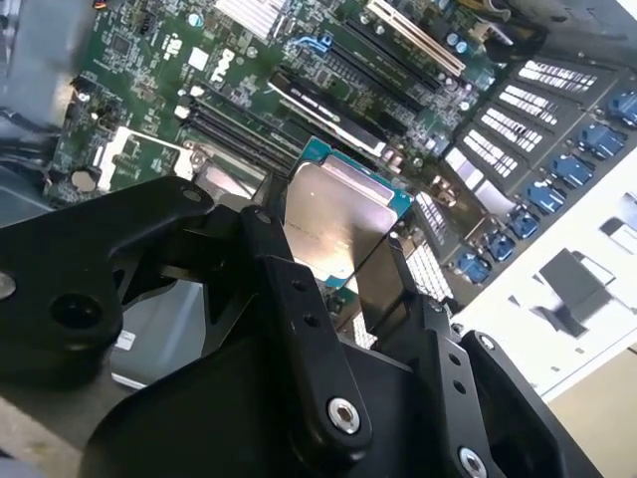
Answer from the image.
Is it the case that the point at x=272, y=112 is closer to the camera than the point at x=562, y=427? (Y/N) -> N.
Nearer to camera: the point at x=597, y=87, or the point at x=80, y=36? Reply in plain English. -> Between the point at x=80, y=36 and the point at x=597, y=87, the nearer to the camera turns out to be the point at x=597, y=87.
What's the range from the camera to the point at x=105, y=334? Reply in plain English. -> The point at x=105, y=334 lies at roughly 61 mm from the camera.
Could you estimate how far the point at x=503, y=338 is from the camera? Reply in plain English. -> In camera coordinates, the point at x=503, y=338 has a depth of 491 mm.
